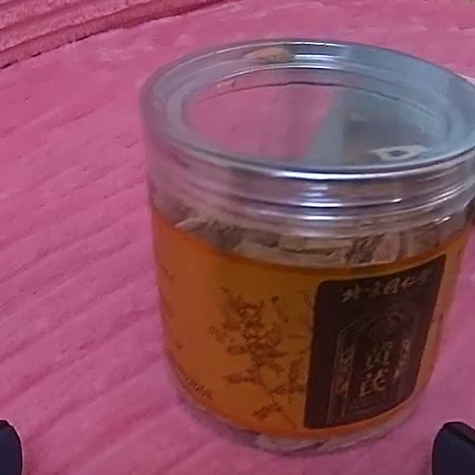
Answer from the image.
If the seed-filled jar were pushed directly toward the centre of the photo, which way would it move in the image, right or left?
Left
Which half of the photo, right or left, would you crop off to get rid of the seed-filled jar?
Right
